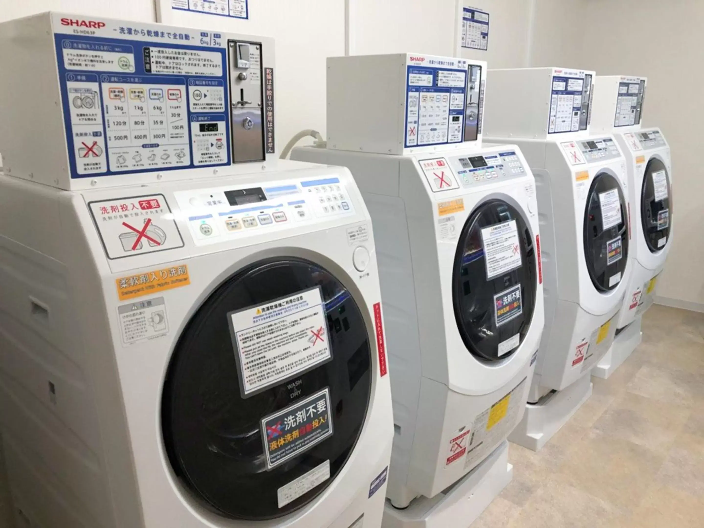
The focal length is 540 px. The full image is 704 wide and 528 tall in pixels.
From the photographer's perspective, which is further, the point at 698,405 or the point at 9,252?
the point at 698,405

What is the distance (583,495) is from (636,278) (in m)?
1.37

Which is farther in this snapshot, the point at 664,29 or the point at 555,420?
the point at 664,29

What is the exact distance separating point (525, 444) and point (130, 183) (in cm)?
226

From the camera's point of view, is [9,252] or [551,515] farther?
[551,515]

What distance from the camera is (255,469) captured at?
1087 mm

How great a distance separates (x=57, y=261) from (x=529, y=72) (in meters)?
2.10

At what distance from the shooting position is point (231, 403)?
104cm

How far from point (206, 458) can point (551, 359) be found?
6.36 feet

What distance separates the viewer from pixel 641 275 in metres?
3.12

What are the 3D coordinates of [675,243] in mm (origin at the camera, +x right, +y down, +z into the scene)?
(2688, -174, 4469)

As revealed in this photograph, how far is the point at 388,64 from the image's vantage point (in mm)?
1628

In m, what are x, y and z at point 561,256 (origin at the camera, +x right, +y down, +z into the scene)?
(0.92, -0.03, 2.37)

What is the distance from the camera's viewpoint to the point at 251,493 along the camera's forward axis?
3.56ft

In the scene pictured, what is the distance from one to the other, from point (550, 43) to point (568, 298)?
2536 mm

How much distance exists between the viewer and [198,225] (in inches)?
39.1

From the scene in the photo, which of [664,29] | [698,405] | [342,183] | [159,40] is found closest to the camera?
[159,40]

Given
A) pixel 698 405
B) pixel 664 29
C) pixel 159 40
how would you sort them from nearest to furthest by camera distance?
pixel 159 40
pixel 698 405
pixel 664 29

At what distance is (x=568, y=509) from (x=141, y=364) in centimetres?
197

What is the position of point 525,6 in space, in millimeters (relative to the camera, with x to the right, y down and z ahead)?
(1173, -1743, 3635)

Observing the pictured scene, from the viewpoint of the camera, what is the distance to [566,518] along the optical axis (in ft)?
6.99

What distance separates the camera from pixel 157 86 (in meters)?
1.04

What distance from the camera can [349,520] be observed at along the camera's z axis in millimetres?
1318
